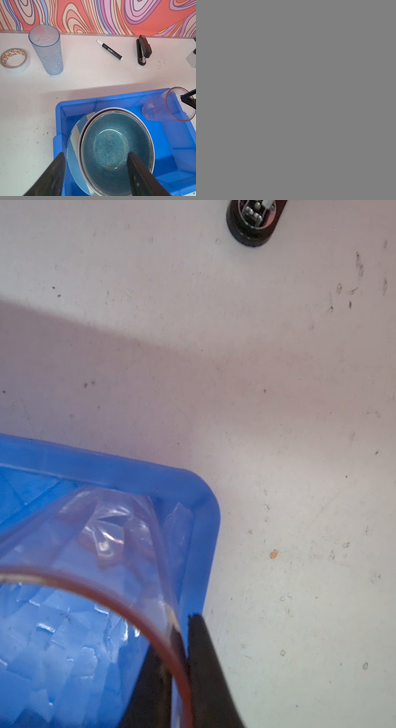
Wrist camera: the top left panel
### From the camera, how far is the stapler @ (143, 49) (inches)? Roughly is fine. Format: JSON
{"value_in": 19}

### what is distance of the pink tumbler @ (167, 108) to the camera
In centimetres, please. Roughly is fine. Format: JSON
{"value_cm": 27}

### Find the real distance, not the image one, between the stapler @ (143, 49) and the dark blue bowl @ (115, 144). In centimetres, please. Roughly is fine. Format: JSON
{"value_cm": 41}

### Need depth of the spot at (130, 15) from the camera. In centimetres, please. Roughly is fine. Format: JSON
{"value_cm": 52}

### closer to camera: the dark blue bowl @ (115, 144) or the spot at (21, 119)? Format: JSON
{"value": "dark blue bowl @ (115, 144)"}

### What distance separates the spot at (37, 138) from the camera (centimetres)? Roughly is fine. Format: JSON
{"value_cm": 33}

